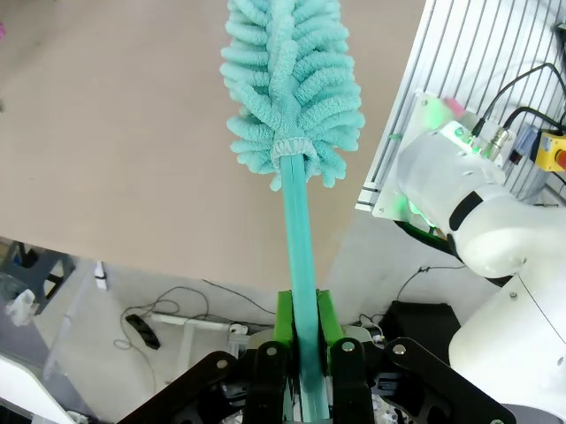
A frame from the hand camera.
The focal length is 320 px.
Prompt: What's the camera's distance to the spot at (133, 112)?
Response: About 32.2 cm from the camera.

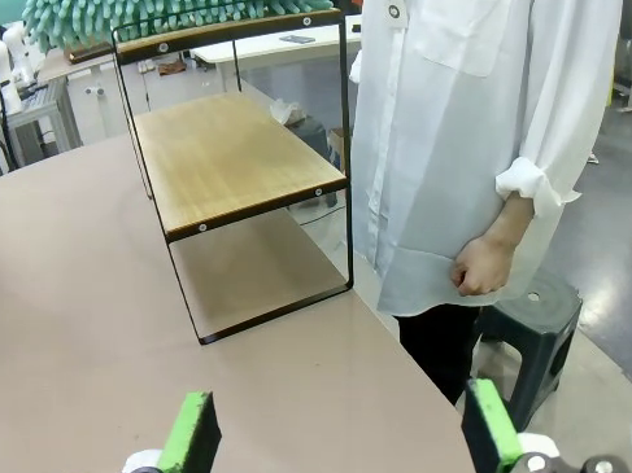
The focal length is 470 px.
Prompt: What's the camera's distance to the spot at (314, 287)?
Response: About 61.0 cm from the camera.

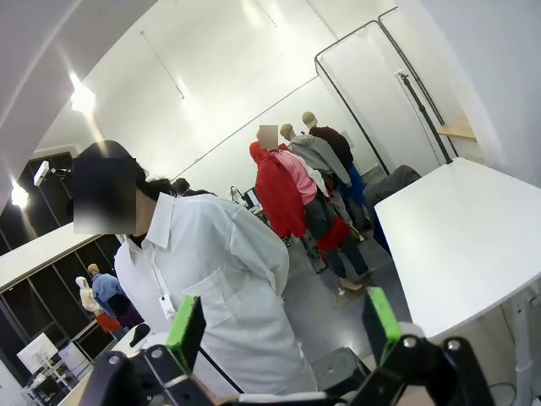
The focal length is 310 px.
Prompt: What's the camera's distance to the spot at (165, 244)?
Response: About 72.2 cm from the camera.

